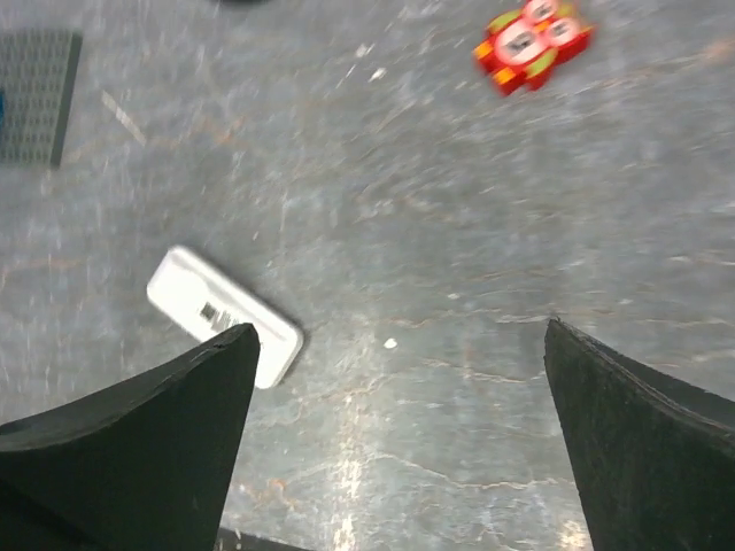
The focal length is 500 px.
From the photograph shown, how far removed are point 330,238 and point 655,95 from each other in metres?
0.246

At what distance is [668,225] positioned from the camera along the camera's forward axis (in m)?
0.304

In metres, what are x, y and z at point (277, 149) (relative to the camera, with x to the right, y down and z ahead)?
(-0.070, -0.100, 0.399)

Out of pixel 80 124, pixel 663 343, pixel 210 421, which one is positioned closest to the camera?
pixel 210 421

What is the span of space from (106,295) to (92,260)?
0.116 feet

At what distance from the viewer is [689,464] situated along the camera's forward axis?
7.1 centimetres

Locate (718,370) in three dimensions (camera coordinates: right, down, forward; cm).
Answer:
(21.5, 5.8, 28.6)

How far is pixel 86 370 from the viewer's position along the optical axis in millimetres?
428

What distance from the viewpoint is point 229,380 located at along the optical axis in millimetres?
129

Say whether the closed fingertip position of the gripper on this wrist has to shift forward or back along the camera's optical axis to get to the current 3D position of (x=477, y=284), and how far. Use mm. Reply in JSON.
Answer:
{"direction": "forward", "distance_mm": 189}

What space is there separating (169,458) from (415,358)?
0.258m

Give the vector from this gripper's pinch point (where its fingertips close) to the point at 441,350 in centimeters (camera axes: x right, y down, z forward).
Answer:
(4.2, 3.4, 19.0)

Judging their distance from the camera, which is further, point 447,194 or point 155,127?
point 155,127

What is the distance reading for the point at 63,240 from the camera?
0.453 metres

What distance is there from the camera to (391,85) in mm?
376

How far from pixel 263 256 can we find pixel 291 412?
0.120 meters

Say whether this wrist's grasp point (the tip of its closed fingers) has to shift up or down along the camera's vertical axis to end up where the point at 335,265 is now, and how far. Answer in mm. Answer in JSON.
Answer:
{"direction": "up", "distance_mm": 25}

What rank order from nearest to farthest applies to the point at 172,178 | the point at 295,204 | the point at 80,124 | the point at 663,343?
the point at 663,343, the point at 295,204, the point at 172,178, the point at 80,124

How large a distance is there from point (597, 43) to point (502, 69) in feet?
0.231

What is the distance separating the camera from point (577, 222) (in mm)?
322

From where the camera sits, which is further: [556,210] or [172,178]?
[172,178]

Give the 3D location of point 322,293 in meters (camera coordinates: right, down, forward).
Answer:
(-0.033, 0.013, 0.372)

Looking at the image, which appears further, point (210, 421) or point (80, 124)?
point (80, 124)

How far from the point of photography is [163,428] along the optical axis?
0.313 ft

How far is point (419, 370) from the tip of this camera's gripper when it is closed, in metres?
0.201

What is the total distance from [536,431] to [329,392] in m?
0.146

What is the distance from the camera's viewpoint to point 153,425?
92mm
